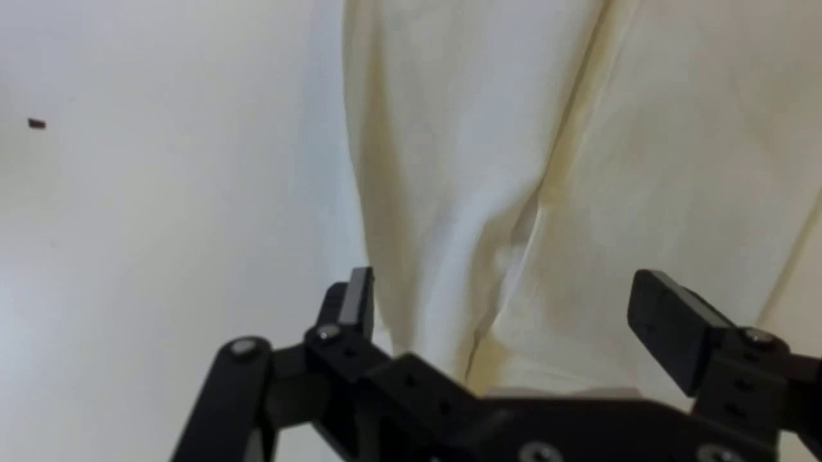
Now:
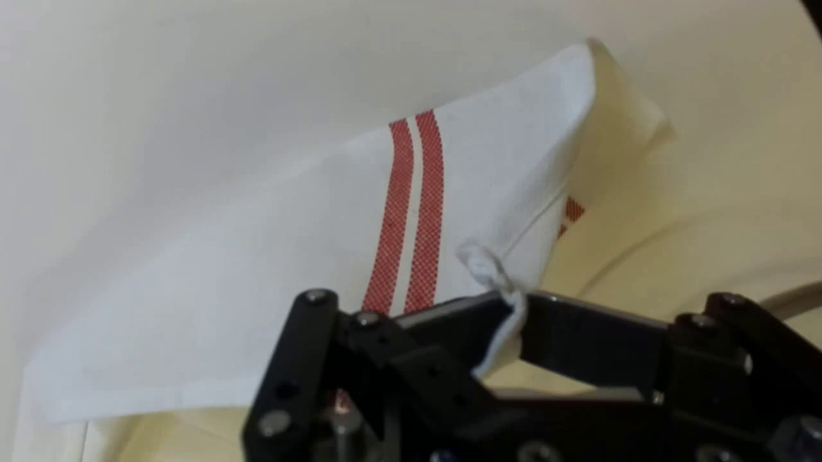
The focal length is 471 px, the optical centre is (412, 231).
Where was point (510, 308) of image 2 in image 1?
on the gripper
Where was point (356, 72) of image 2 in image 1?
out of view
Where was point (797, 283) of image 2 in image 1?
out of view
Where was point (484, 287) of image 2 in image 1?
moved
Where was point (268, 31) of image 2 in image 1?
out of view
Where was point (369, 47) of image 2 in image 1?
out of view
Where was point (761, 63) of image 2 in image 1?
out of view
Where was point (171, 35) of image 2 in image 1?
out of view
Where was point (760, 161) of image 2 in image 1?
out of view
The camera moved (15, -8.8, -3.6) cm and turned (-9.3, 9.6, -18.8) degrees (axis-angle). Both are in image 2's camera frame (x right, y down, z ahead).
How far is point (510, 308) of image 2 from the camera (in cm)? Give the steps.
Match in image 1: it moves with the camera, so can't triangulate
Estimated depth: about 13.1 cm
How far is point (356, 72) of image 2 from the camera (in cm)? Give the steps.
Match in image 1: out of view, so can't triangulate
Estimated depth: about 24.0 cm
